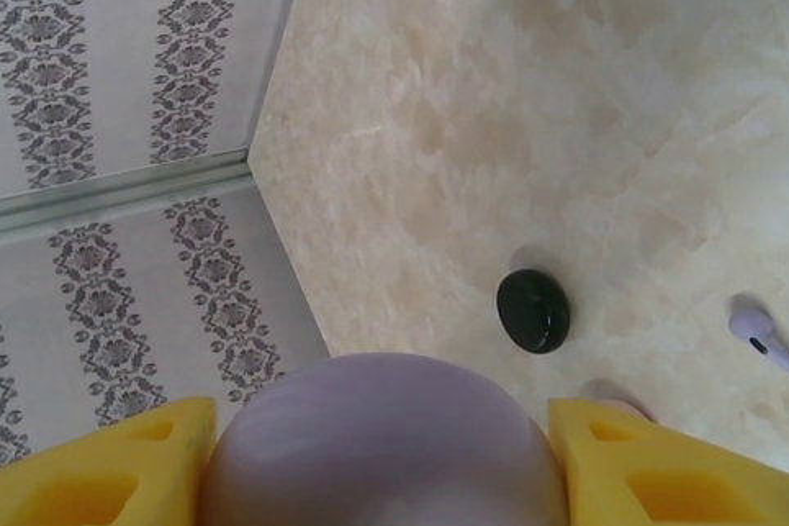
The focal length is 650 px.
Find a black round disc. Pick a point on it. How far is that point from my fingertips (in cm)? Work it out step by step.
Where the fingertips would meet: pixel (384, 434), depth ≈ 9.3 cm
Black round disc: pixel (531, 299), depth ≈ 36.0 cm
Ahead = object depth - fingertip depth = 36.0 - 9.3 = 26.7 cm
Right of the fingertips ≈ 8.4 cm
Down from the fingertips ≈ 2.5 cm
Straight-line distance = sqrt(ahead^2 + right^2 + down^2) = sqrt(26.7^2 + 8.4^2 + 2.5^2) = 28.1 cm
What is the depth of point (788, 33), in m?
0.23
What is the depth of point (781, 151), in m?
0.24
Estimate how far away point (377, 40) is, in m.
0.47
